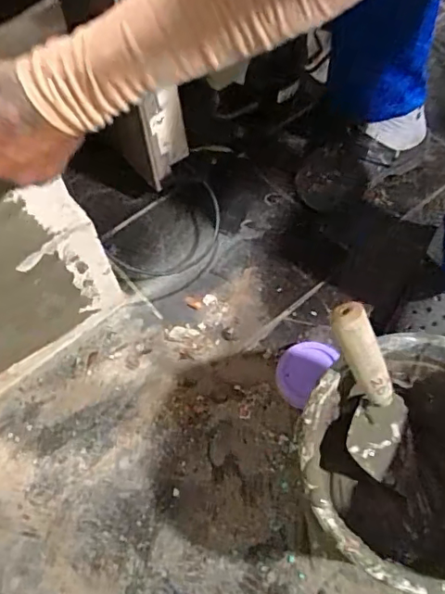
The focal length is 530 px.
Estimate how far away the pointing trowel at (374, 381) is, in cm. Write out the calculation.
Opposite edges: (359, 302), (381, 481)
True size ≈ 20.0 cm
Apparent size = √((381 − 359)² + (481 − 302)²) = 180 px
Distance from the camera = focal length × true size ÷ apparent size = 530 × 20.0 ÷ 180 = 58.9 cm
